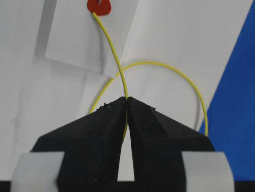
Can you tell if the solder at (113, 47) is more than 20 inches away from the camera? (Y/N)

N

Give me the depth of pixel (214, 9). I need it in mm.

198 millimetres

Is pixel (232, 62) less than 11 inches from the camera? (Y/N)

Y

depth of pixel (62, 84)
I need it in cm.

21.0 centimetres

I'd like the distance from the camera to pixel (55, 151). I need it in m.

0.070 metres

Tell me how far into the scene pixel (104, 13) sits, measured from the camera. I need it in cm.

17.7 centimetres

